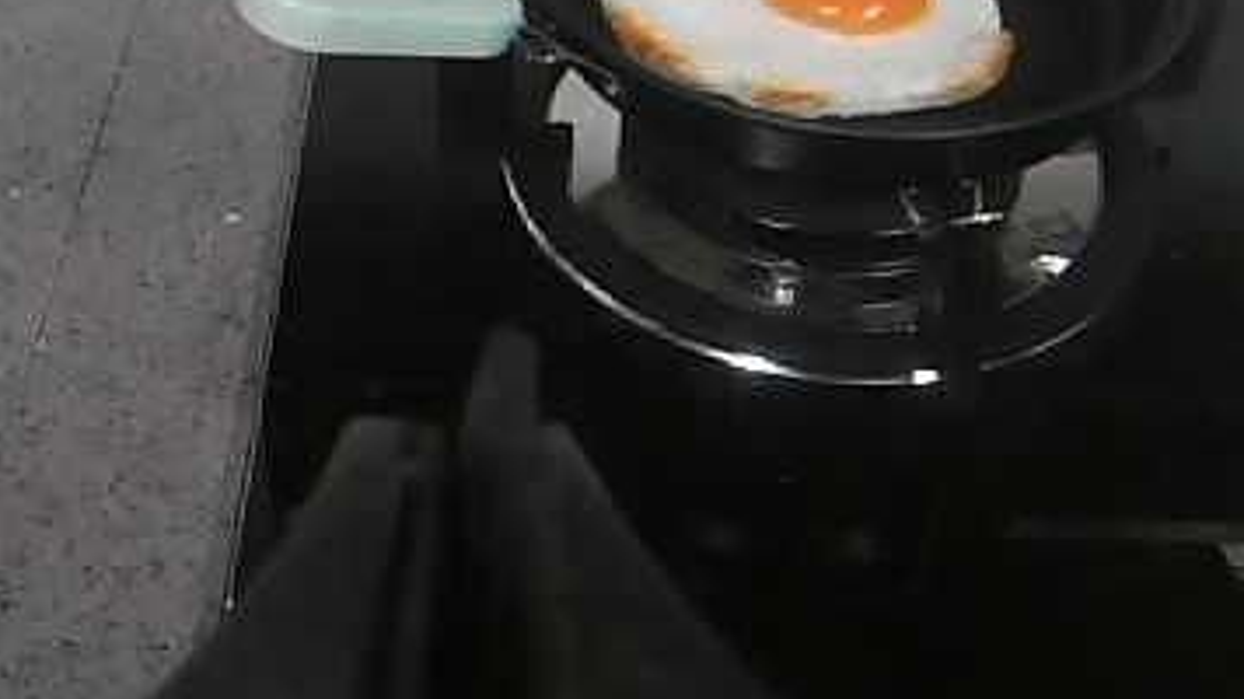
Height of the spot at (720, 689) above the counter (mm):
247
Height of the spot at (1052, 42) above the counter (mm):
68
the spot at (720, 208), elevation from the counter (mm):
27
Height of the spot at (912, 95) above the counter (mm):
73
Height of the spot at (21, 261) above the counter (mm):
0
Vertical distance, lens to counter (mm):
320
